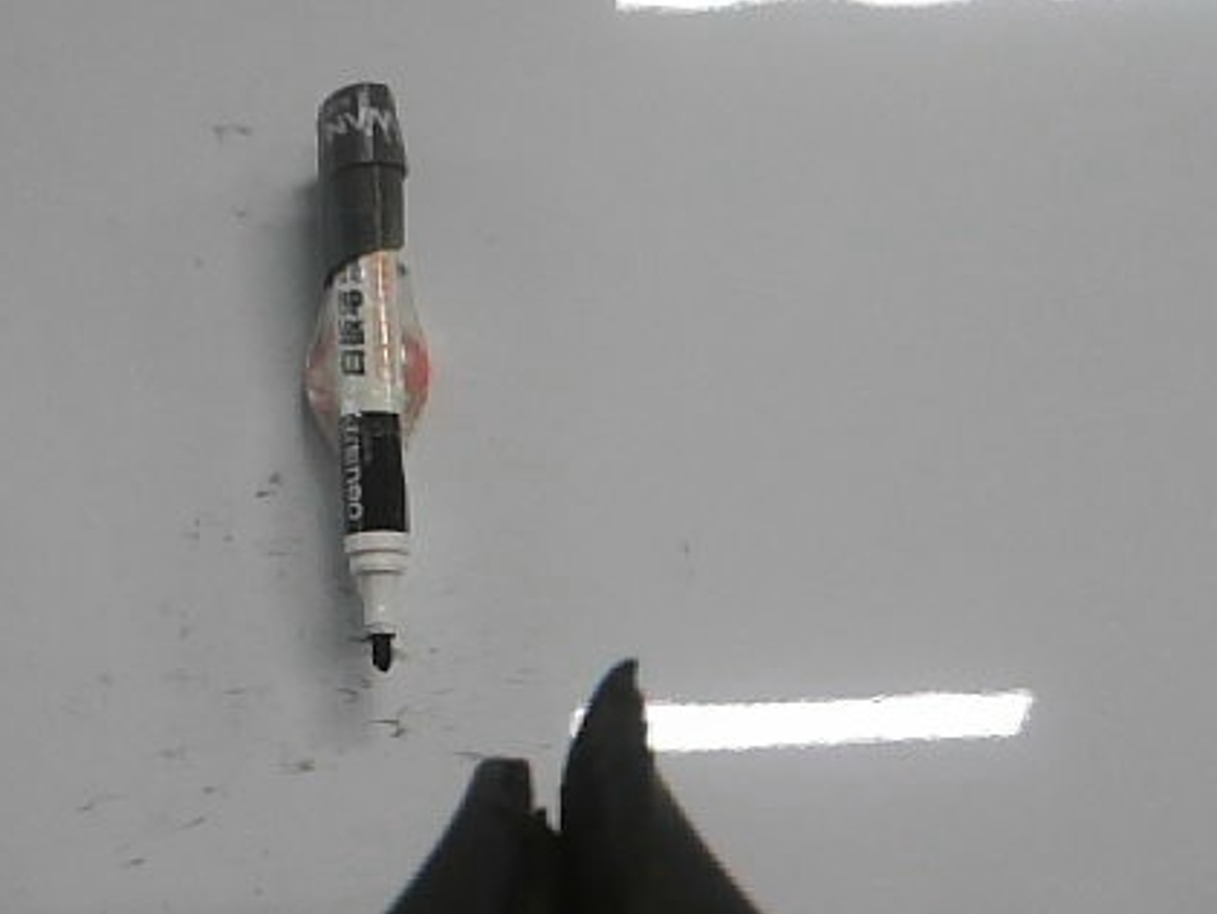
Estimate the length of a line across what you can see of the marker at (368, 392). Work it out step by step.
Real size ≈ 12.9 cm
Edge pixels: (368, 85), (368, 637)
Size in the image = 637 - 85 = 552 px
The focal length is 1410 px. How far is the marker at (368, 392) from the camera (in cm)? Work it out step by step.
Distance from the camera = focal length * real size / size in the image = 1410 * 12.9 / 552 = 33.0 cm
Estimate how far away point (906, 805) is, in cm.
33.7
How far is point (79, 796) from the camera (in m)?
0.33
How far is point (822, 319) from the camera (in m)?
0.36
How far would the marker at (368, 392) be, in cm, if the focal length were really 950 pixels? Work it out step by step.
Distance from the camera = focal length * real size / size in the image = 950 * 12.9 / 552 = 22.2 cm
